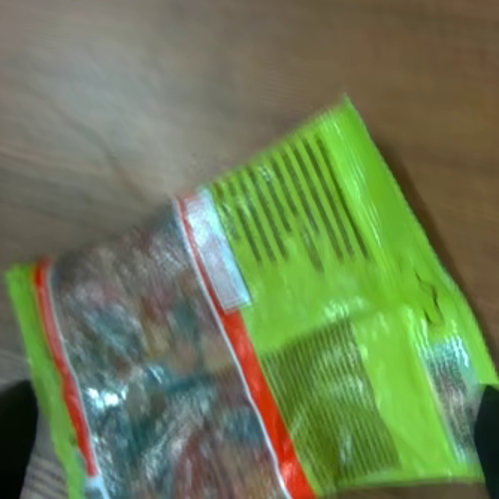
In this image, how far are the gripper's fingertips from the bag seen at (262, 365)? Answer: 10.3 centimeters
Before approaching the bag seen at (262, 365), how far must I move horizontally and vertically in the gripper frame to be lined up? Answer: 0.2 centimeters to the right, then 6.1 centimeters down
